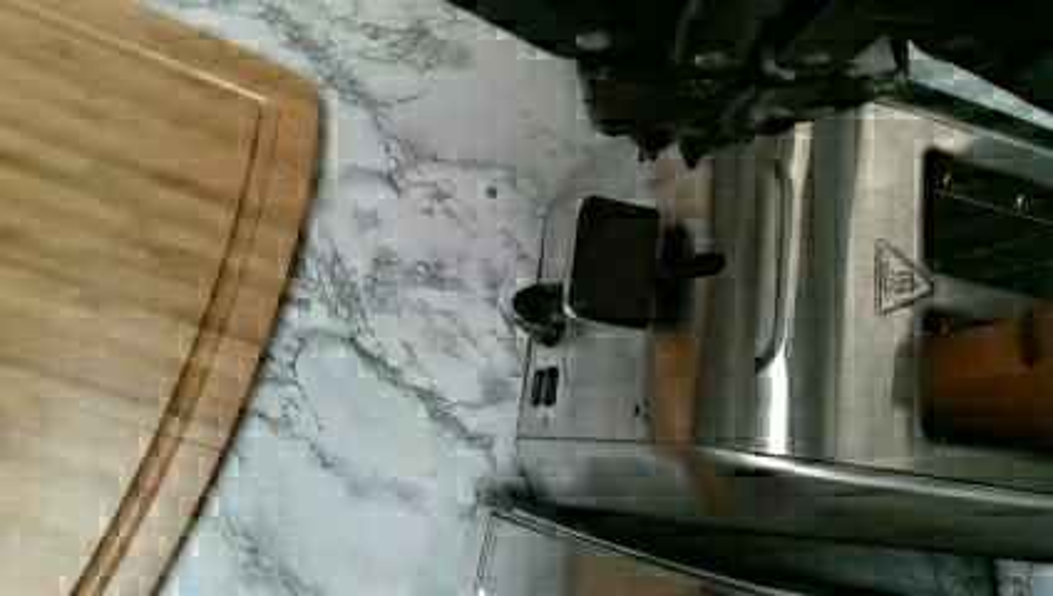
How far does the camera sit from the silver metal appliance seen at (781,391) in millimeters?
approx. 209 mm
